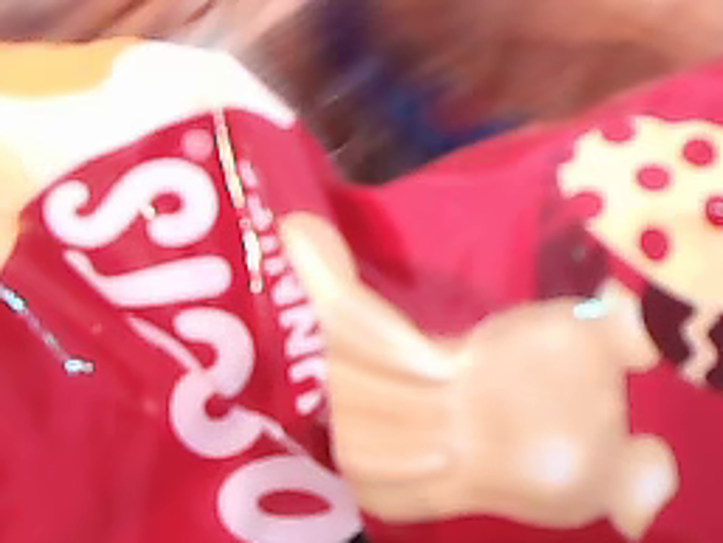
- Compare the depth of the spot at pixel x=181, y=257 and the spot at pixel x=682, y=246. Which is farther?
= spot at pixel x=181, y=257
- how far the spot at pixel x=136, y=409 from the spot at pixel x=181, y=257
[cm] Just the number.
= 1.8
- Depth to the spot at pixel x=136, y=409, please. [cm] Just the number.
= 14.0
- i need the depth for the spot at pixel x=26, y=302
[cm] Just the number.
= 14.5
- In this image, is the spot at pixel x=82, y=409 over 9.7 centimeters away from the camera?
= yes
- Looking at this photo, what's the depth of the spot at pixel x=631, y=128 in cm? Just the number.
= 10.8
